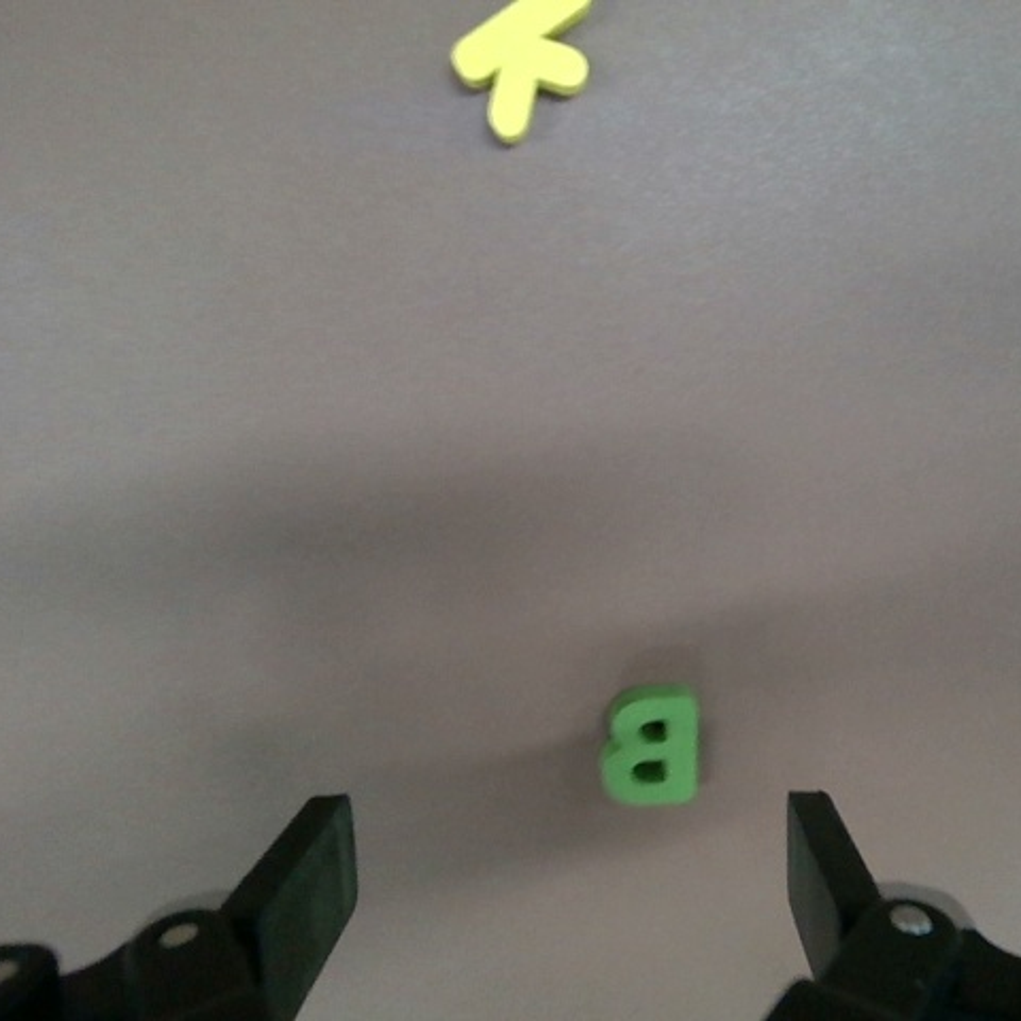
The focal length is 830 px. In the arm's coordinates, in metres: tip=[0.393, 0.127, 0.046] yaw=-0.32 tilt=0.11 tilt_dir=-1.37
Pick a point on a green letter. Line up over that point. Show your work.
Green letter: at (651, 749)
Where the gripper would land: (570, 695)
Error right in the image ≈ 0.020 m
Error up in the image ≈ -0.013 m
Image right, in the arm's axes = (cos(yaw), sin(yaw)) = (cos(-0.32), sin(-0.32)) = (0.949, -0.315)
Image up, in the arm's axes = (-sin(yaw), cos(yaw)) = (0.315, 0.949)
Move = error right × image right + error up × image up = 0.020 × (0.949, -0.315) + (-0.013) × (0.315, 0.949) = (0.015, -0.019) m
Goal = tip + move = (0.393, 0.127) + (0.015, -0.019) = (0.408, 0.108) m
Length of the move = √(0.015² + (-0.019)²) = 0.024 m
Lined up before moving (within 0.02 m)? 0.024 ≥ 0.02, so no
